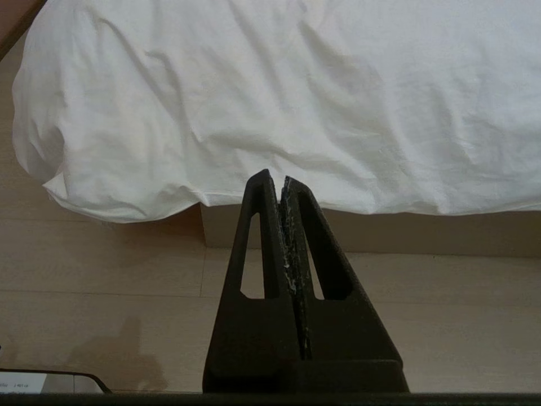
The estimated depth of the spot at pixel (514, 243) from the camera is 0.88 m.
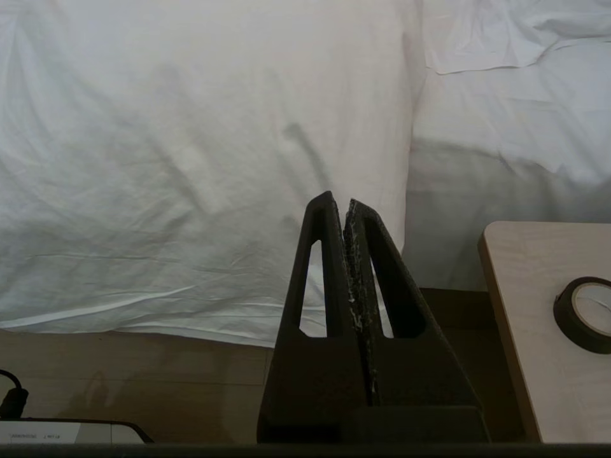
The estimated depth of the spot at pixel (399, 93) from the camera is 0.32 m.
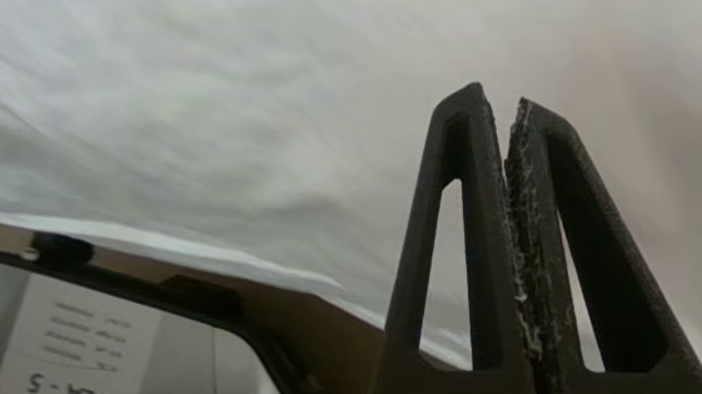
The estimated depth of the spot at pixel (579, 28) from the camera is 0.18 m.
